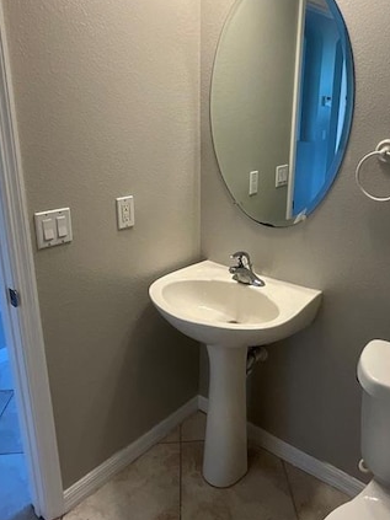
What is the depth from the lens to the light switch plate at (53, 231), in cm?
129.3
